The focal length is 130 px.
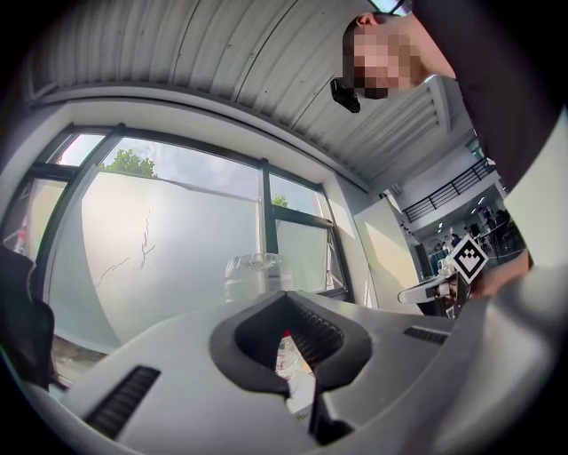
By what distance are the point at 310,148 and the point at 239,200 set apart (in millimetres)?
1073

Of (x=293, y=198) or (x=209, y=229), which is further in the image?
(x=293, y=198)

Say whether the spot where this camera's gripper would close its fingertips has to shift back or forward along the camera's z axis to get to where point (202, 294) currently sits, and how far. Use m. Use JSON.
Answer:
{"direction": "forward", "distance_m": 0.585}

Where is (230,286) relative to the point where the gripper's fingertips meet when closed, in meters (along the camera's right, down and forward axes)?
(-0.169, 0.126, 0.257)

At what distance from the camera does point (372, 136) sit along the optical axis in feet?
4.908

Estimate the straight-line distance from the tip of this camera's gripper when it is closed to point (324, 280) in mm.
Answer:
1287

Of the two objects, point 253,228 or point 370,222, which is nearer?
point 253,228

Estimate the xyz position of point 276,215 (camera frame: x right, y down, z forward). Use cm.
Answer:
(-7.0, -10.2, 120.7)

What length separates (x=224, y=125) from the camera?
1.036m

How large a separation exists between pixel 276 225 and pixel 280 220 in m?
0.071

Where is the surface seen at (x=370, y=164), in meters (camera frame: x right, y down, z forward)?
(1.502, -1.079, 1.980)

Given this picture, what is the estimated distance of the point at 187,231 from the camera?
0.802m

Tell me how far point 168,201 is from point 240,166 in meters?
0.812

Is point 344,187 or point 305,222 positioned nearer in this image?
point 305,222

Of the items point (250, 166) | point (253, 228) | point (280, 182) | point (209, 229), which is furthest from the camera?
point (280, 182)

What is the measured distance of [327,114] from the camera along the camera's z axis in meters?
1.257

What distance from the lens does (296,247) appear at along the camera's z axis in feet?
4.025

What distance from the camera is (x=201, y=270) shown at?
0.755 m

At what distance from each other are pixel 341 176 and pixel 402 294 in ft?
5.596

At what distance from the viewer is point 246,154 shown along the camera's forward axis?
1.366 m

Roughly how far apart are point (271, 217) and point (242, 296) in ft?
2.729

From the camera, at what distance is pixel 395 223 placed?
3.322 feet

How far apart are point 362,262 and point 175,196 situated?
1775 millimetres

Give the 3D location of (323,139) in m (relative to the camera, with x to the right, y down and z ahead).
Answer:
(0.524, -1.170, 1.566)

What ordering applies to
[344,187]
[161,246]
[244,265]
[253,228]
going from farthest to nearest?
1. [344,187]
2. [253,228]
3. [161,246]
4. [244,265]

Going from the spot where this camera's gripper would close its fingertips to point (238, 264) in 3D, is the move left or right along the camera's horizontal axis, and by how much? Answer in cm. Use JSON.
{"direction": "left", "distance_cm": 14.7}

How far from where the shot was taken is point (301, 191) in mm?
1759
